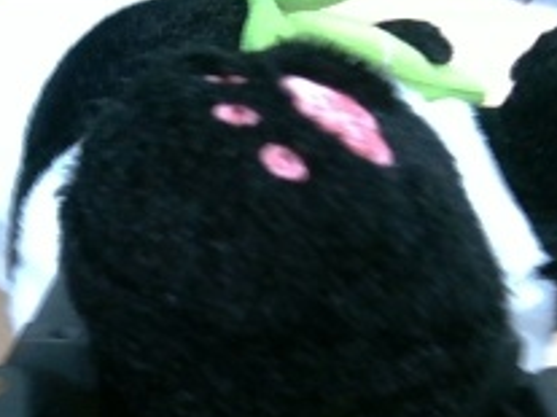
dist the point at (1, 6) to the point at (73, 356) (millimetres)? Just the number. 459
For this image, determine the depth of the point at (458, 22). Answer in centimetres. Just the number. 40.1
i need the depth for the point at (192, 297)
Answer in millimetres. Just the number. 56
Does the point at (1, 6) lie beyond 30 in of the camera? no
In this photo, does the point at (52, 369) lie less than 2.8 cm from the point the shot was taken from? no
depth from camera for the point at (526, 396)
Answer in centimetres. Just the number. 7.2
